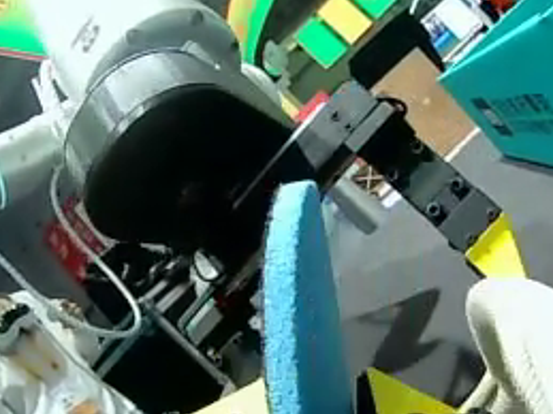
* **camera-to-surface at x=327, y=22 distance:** 6.87 metres
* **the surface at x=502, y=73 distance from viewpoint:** 0.33 metres
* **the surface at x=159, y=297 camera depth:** 2.19 metres
